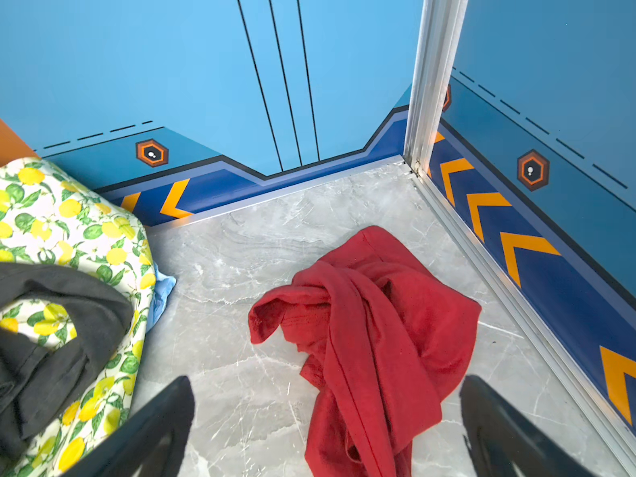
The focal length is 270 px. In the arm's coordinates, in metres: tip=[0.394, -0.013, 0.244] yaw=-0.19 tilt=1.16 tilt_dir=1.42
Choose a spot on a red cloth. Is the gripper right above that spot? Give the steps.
Red cloth: at (376, 335)
Where the gripper would land: (347, 440)
Offset right in the picture ≈ 0.032 m
Offset up in the picture ≈ 0.067 m
Picture right, in the arm's axes = (cos(yaw), sin(yaw)) = (cos(-0.19), sin(-0.19)) = (0.982, -0.189)
Picture up, in the arm's axes = (-sin(yaw), cos(yaw)) = (0.189, 0.982)
Move = offset right × picture right + offset up × picture up = 0.032 × (0.982, -0.189) + 0.067 × (0.189, 0.982) = (0.044, 0.060) m
Goal = tip + move = (0.394, -0.013) + (0.044, 0.060) = (0.438, 0.047) m
Length of the move = √(0.044² + 0.060²) = 0.074 m
Lined up (within 0.02 m)? 0.074 ≥ 0.02, so no
